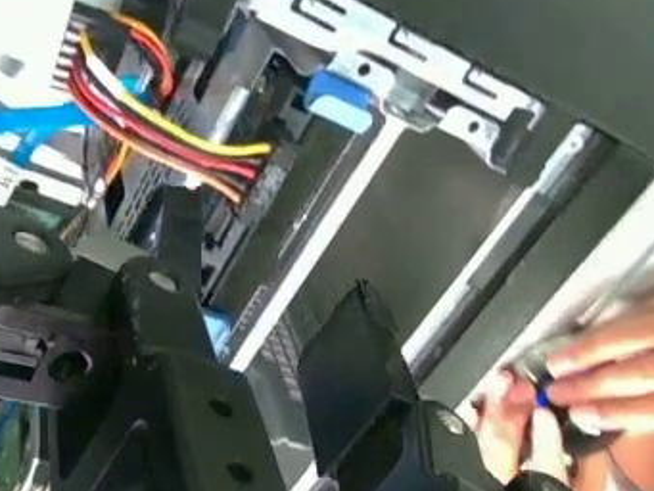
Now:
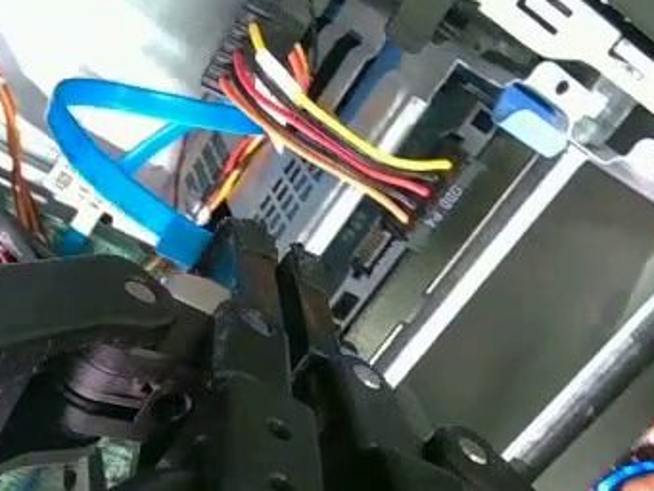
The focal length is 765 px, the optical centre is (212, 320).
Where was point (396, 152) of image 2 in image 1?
[224, 140]
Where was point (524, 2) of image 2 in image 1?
[298, 6]
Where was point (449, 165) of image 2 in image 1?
[269, 149]
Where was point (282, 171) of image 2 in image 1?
hidden
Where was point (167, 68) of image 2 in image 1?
hidden
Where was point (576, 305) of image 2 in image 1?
[436, 251]
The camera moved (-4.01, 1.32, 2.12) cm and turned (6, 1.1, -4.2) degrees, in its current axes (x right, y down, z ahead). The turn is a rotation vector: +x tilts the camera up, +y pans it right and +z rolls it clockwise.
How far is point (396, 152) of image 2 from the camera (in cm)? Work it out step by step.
In image 1: (224, 140)
Lens distortion: small
Without the rotation = (224, 140) rotated by (-6, -1.1, 4.2) degrees = (219, 224)
Shift in x = 219 − 396 = -177 px
Pixels from centre = 219 − 212 = 7 px
Depth = (focal length × move right − pixels from centre × move ahead) / shift = (765 × (-4.01) − 7 × 2.12) / (-177) = (-3067.65 − 14.84) / (-177) = -3082.49 / (-177) = 17.4 cm
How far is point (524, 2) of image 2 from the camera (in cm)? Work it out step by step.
In image 1: (298, 6)
Lens distortion: small
Without the rotation = (298, 6) rotated by (-6, -1.1, 4.2) degrees = (299, 103)
Shift in x = 299 − 524 = -225 px
Pixels from centre = 299 − 212 = 87 px
Depth = (focal length × move right − pixels from centre × move ahead) / shift = (765 × (-4.01) − 87 × 2.12) / (-225) = (-3067.65 − 184.44) / (-225) = -3252.09 / (-225) = 14.5 cm
